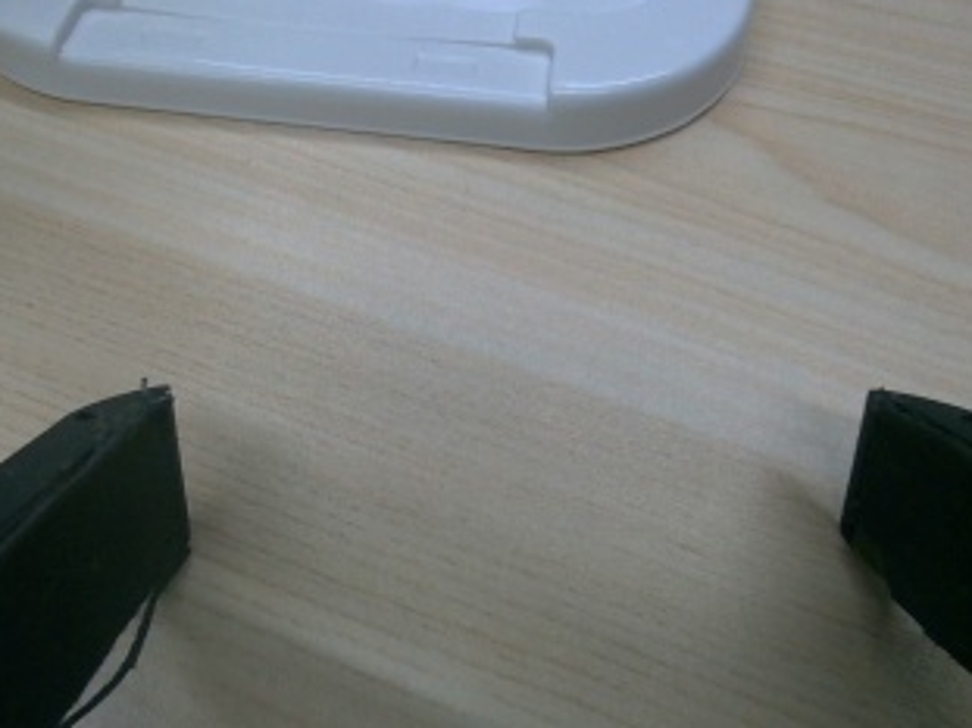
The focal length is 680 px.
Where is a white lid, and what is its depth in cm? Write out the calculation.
Pixel: (532, 70)
Endpoints: (1, 70), (736, 70)
Size in pixels = 736 − 1 = 735 px
Physical size ≈ 14.5 cm
Depth = focal length × physical size ÷ size in pixels = 680 × 14.5 ÷ 735 = 13.4 cm
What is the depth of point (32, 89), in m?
0.136
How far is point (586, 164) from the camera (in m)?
0.129
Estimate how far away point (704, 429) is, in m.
0.104
